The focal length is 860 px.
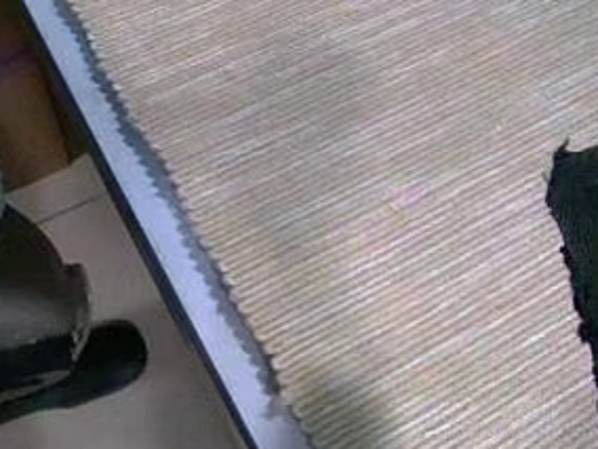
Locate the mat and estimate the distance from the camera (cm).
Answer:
(348, 79), 18.2 cm

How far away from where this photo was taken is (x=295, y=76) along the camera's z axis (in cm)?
18.1

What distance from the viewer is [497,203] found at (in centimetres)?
17.3

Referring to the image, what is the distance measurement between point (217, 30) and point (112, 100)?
2.9cm

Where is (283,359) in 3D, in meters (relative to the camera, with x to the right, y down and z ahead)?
(-0.003, 0.024, 0.157)

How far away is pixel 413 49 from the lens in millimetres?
186

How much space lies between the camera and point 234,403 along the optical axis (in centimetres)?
15.5

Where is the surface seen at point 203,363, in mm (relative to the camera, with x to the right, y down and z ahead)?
(-18, 25, 159)

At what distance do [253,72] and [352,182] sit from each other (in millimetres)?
33

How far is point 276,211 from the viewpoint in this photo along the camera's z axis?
169mm

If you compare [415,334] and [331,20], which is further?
[331,20]

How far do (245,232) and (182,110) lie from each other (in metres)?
0.030

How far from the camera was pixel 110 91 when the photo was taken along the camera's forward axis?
17.6 cm

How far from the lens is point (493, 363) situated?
16.1 centimetres

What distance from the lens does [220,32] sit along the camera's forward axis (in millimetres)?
184

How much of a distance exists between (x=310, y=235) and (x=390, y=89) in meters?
0.038
